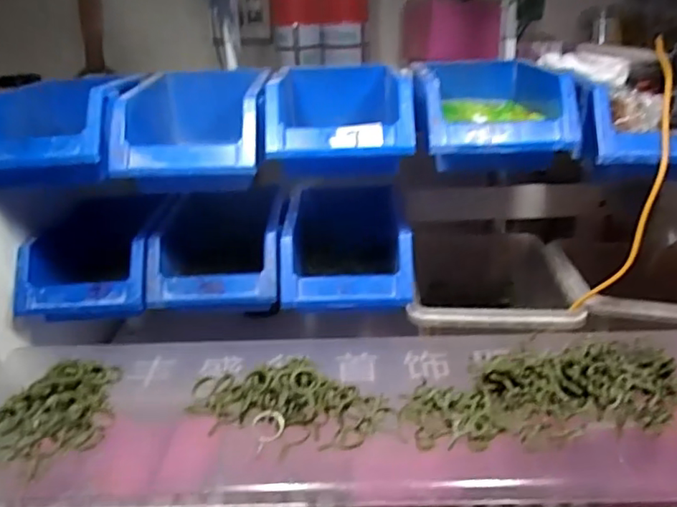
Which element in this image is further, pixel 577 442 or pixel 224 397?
pixel 224 397

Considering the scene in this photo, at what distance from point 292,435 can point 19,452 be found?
0.619 ft

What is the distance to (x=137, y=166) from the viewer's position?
1.531ft

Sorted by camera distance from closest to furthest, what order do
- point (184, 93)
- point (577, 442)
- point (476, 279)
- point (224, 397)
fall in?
point (577, 442), point (224, 397), point (184, 93), point (476, 279)

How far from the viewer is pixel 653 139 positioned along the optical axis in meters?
0.46

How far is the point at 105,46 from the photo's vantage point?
31.93 inches

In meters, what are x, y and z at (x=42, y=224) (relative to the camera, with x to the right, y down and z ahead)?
(-0.304, -0.030, 0.582)

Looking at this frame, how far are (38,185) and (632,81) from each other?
578mm

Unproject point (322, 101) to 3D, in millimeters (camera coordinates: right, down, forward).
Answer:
(-17, -161, 598)

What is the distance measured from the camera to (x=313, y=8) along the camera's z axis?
2.473 ft

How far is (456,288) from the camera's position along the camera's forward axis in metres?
0.69

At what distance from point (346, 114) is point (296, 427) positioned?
341 millimetres

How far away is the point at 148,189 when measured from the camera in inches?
18.72

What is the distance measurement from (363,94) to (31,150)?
320 mm

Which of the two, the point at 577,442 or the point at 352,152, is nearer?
the point at 577,442

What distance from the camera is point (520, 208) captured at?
651 millimetres

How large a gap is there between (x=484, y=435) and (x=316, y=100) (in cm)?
37.4

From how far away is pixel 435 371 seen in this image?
46.7 centimetres

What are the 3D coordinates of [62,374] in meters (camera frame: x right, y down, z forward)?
(-0.210, 0.092, 0.430)

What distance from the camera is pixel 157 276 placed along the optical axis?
0.53 m

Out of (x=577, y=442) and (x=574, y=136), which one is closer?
(x=577, y=442)

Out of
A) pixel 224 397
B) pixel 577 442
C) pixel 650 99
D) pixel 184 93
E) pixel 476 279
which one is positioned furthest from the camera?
pixel 476 279

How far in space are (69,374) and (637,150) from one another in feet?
1.58
